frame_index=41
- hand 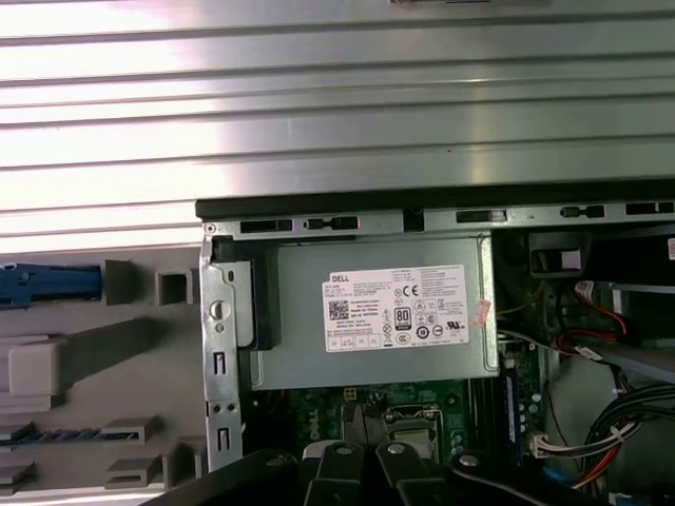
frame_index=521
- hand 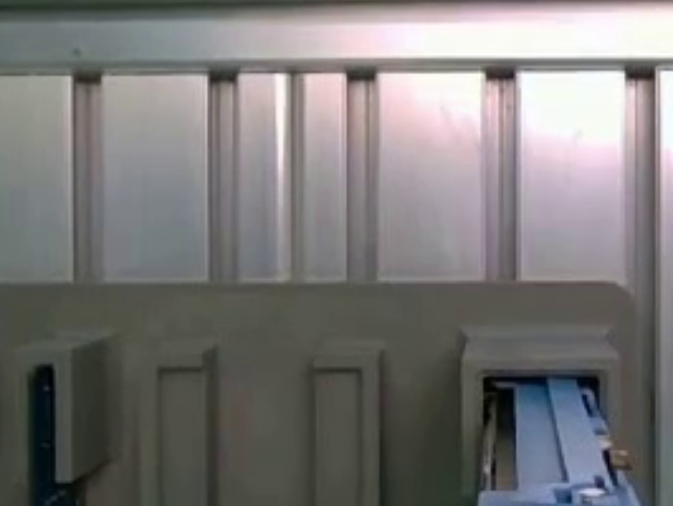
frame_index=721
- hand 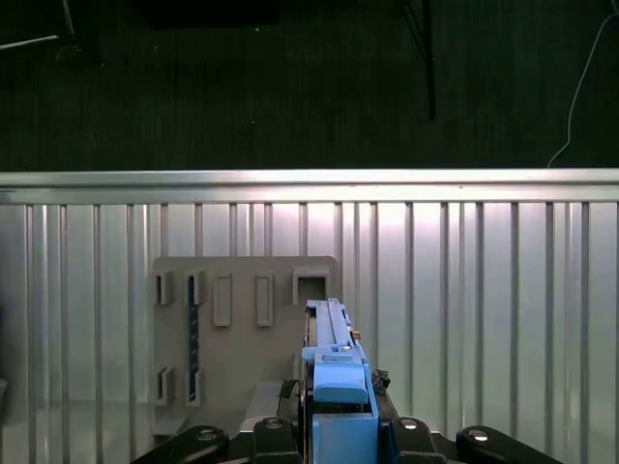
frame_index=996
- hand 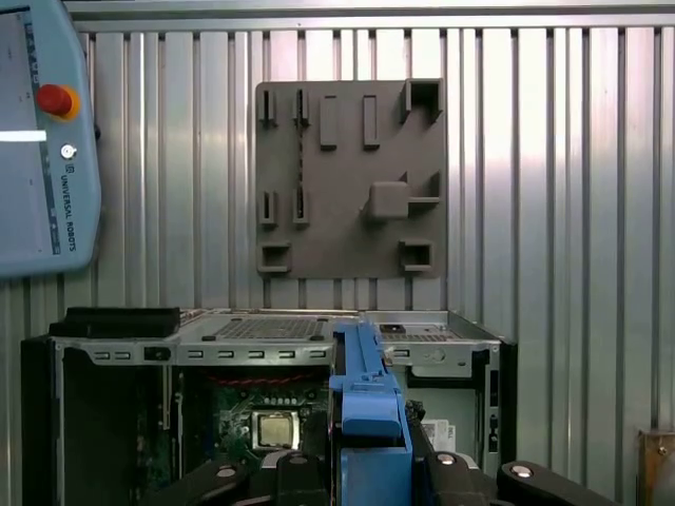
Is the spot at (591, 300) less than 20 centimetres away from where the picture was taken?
no
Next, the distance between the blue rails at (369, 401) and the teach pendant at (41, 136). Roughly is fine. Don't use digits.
forty-seven centimetres
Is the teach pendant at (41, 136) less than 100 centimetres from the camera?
yes
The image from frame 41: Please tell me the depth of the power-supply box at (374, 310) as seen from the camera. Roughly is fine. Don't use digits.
twenty-two centimetres
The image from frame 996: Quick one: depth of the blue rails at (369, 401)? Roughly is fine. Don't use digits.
thirteen centimetres
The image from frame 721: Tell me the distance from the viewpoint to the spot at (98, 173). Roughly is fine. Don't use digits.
forty-three centimetres
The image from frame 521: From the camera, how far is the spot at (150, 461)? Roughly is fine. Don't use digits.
twenty-nine centimetres
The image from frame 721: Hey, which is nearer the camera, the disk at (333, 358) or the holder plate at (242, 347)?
the disk
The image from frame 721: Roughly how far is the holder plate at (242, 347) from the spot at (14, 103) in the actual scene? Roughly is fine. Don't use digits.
one hundred thirty-six centimetres
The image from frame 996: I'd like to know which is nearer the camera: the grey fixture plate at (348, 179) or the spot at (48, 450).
the spot at (48, 450)
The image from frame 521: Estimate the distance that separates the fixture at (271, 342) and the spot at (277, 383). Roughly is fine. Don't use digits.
one centimetre
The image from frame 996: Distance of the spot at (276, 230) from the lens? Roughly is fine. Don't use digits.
forty-six centimetres
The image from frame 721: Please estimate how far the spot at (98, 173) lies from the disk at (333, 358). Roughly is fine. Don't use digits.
forty centimetres
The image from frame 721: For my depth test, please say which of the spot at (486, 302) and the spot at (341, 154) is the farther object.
the spot at (341, 154)
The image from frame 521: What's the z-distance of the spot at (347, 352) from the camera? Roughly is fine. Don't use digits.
twenty-eight centimetres
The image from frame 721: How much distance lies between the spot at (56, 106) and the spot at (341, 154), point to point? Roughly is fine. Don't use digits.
ninety-seven centimetres
